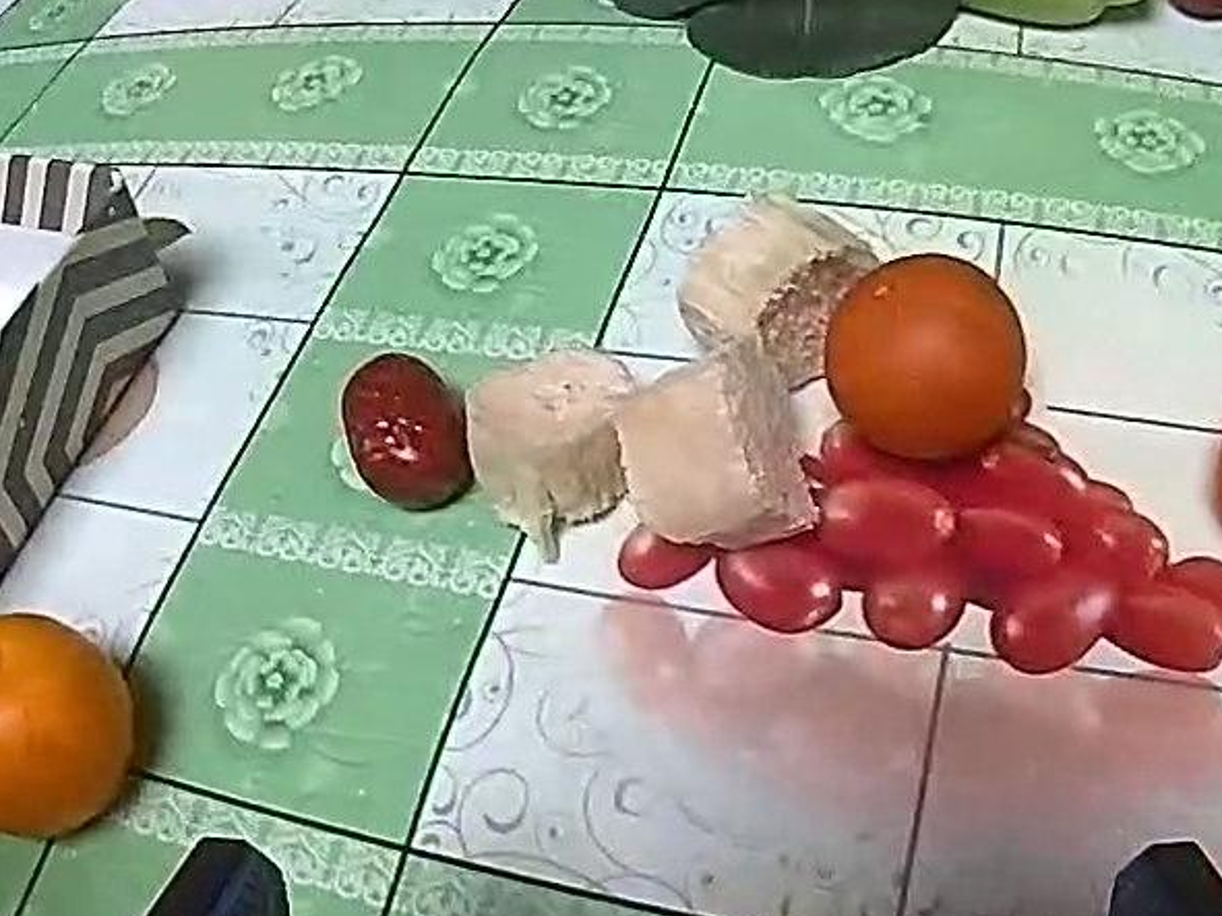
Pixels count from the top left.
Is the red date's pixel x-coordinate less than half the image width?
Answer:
Yes.
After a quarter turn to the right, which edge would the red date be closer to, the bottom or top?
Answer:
Top.
